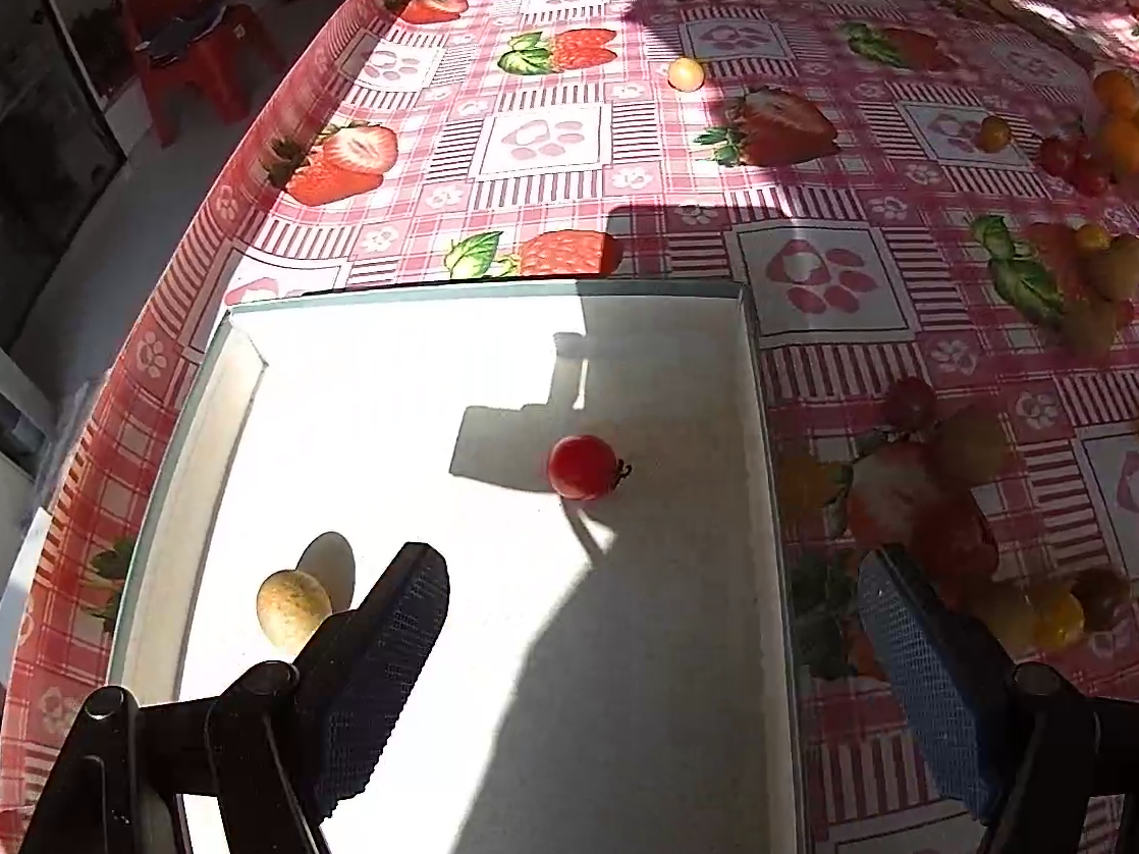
- If a pan meant to centre the kiwi seen at 1113,271 went the wrong way, which edge of the view would the kiwi seen at 1113,271 drift toward, left or right?
- Right
- If the red cherry tomato seen at 581,469 drifted to the right in the image, would it gain clearance from the kiwi seen at 1113,271?
- No
- Ranked by vertical place in the image, with rank 1 nearest the top edge, which of the kiwi seen at 1113,271 or the red cherry tomato seen at 581,469 has the higher-numbered rank?
- The red cherry tomato
